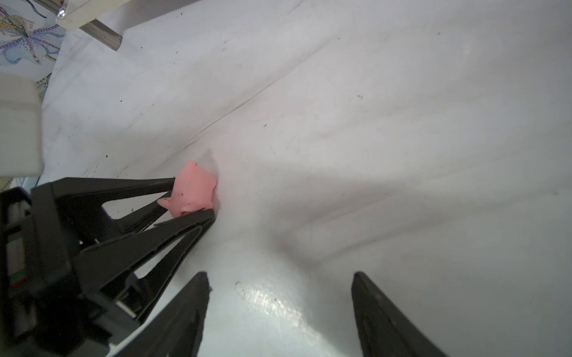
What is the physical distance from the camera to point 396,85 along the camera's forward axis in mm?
117

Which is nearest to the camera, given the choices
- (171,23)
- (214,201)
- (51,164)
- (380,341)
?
(380,341)

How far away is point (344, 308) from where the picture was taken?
0.110 metres

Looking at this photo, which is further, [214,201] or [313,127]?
[214,201]

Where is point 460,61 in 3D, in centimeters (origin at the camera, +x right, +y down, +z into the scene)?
(9.5, -5.4, 10.5)

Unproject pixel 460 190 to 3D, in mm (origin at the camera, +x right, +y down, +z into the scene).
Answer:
(87, 9, 96)

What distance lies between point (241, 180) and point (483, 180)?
0.140 m

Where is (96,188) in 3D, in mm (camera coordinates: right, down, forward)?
(-115, 10, 126)

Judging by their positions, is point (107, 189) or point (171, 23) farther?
point (171, 23)

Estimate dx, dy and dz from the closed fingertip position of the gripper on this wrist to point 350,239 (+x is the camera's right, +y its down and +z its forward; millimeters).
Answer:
(40, -14, 19)

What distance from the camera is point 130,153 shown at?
24.2 cm

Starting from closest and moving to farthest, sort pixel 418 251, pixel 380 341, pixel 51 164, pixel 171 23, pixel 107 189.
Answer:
1. pixel 380 341
2. pixel 418 251
3. pixel 107 189
4. pixel 171 23
5. pixel 51 164

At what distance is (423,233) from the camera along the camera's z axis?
0.326 ft

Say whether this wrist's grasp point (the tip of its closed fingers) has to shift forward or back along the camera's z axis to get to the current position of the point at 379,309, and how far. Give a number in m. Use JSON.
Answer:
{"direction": "back", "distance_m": 0.022}

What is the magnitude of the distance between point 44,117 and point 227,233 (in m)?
0.581

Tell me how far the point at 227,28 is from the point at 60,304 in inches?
8.82

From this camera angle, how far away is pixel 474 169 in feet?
0.310

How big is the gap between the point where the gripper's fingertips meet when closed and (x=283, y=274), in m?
0.036

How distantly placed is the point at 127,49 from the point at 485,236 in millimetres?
435

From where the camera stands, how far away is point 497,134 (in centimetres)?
9.3

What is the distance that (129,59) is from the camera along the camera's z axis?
29.3 cm

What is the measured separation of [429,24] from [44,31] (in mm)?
814

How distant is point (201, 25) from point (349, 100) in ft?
0.639

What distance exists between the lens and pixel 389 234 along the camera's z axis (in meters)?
0.106

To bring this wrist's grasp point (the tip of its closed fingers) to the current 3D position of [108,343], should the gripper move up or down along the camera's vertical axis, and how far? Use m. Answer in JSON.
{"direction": "down", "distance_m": 0.040}

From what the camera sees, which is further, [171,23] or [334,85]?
[171,23]

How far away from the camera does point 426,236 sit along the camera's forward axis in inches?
3.88
